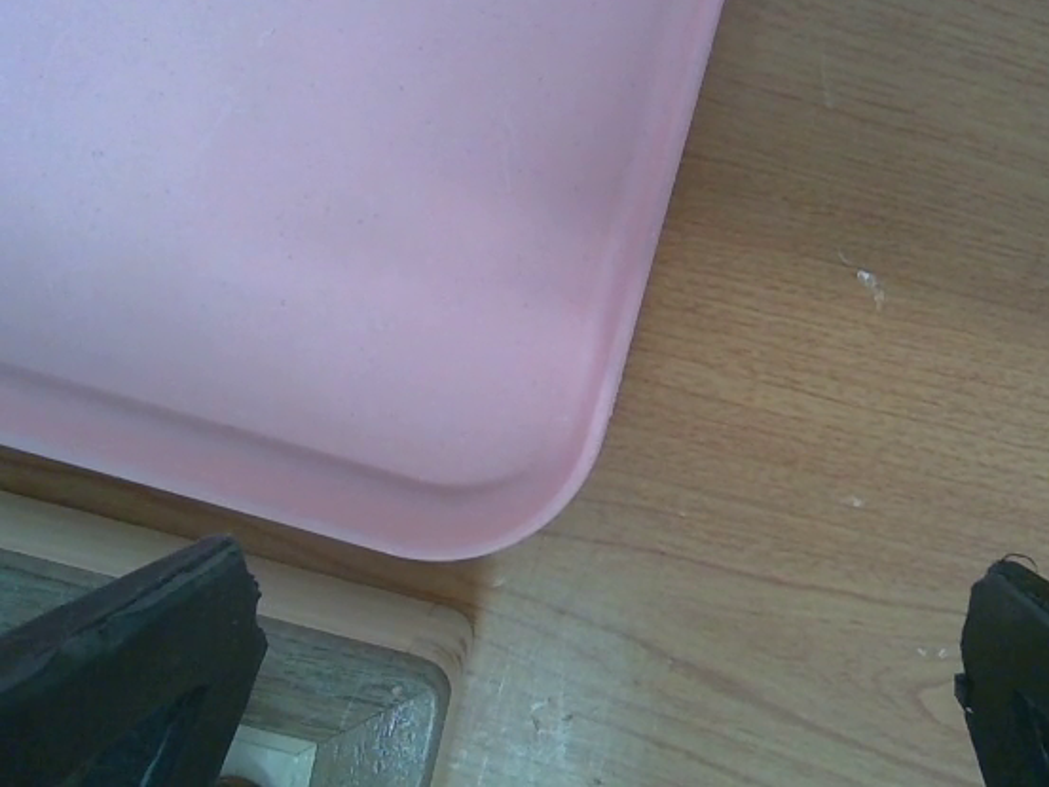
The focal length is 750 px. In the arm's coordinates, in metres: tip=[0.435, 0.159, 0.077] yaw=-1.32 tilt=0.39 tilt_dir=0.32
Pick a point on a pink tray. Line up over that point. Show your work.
Pink tray: at (344, 137)
Where the gripper would land: (626, 469)
Offset right in the image ≈ -0.059 m
Offset up in the image ≈ 0.070 m
Image right, in the arm's axes = (cos(yaw), sin(yaw)) = (cos(-1.32), sin(-1.32)) = (0.248, -0.969)
Image up, in the arm's axes = (-sin(yaw), cos(yaw)) = (0.969, 0.248)
Move = offset right × image right + offset up × image up = -0.059 × (0.248, -0.969) + 0.070 × (0.969, 0.248) = (0.053, 0.075) m
Goal = tip + move = (0.435, 0.159) + (0.053, 0.075) = (0.488, 0.234) m
Length of the move = √(0.053² + 0.075²) = 0.092 m
Already lined up (within 0.02 m)? 0.092 ≥ 0.02, so no
